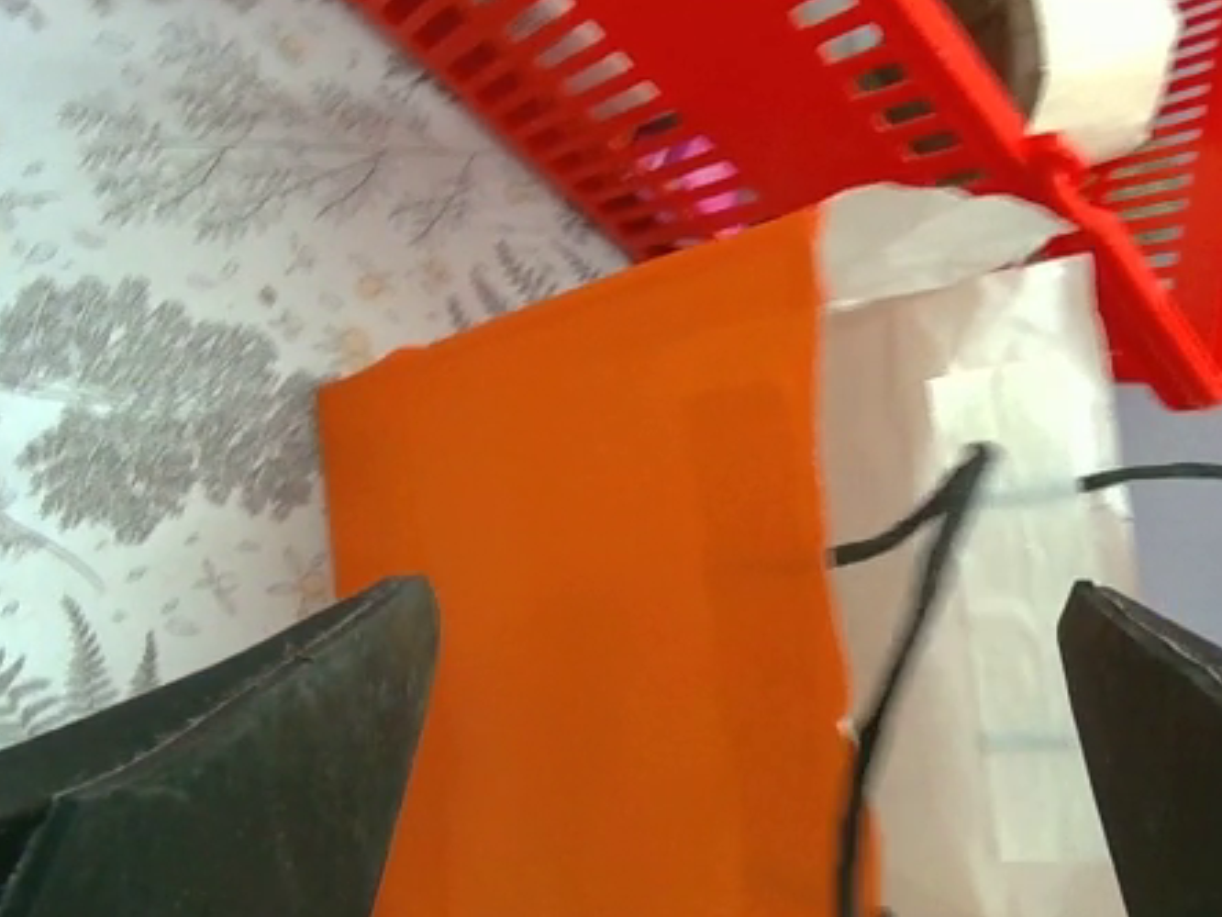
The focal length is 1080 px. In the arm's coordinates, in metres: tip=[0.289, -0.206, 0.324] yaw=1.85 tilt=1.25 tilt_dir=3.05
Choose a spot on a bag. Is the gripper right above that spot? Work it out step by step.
Bag: pixel (620, 472)
Where the gripper would land: (85, 660)
Offset right in the picture ≈ 0.065 m
Offset up in the picture ≈ 0.046 m
Picture right, in the arm's axes = (cos(yaw), sin(yaw)) = (cos(1.85), sin(1.85)) = (-0.276, 0.961)
Picture up, in the arm's axes = (-sin(yaw), cos(yaw)) = (-0.961, -0.276)
Move = offset right · picture right + offset up · picture up = 0.065 · (-0.276, 0.961) + 0.046 · (-0.961, -0.276) = (-0.062, 0.050) m
Goal = tip + move = (0.289, -0.206) + (-0.062, 0.050) = (0.227, -0.156) m
Length of the move = √((-0.062)² + 0.050²) = 0.080 m
Lined up (within 0.02 m)? 0.080 ≥ 0.02, so no
